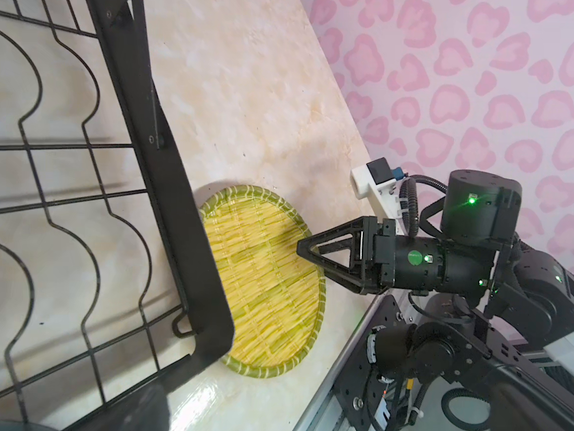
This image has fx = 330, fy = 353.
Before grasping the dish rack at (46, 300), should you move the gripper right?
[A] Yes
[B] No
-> B
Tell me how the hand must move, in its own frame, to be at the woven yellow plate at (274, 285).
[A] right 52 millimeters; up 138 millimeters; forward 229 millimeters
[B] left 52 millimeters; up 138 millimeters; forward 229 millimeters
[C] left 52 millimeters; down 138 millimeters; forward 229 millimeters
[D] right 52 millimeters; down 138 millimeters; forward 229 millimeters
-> C
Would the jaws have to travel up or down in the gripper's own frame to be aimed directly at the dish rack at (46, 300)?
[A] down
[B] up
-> A
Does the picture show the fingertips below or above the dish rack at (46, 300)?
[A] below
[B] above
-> A
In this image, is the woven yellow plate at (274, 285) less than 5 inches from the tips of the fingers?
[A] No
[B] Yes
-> A
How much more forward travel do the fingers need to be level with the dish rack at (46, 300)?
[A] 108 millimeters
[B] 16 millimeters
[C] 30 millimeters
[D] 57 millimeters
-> A
